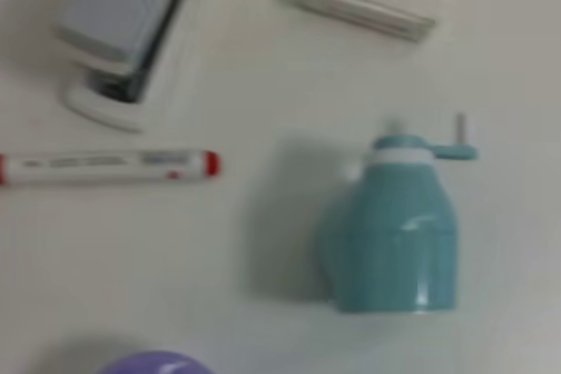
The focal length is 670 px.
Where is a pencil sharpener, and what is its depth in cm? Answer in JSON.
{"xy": [396, 239], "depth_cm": 31.9}
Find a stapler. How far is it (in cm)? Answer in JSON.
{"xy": [124, 51], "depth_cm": 31.2}
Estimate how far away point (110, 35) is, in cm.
30.7
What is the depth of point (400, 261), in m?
0.32
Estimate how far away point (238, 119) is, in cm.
39.2
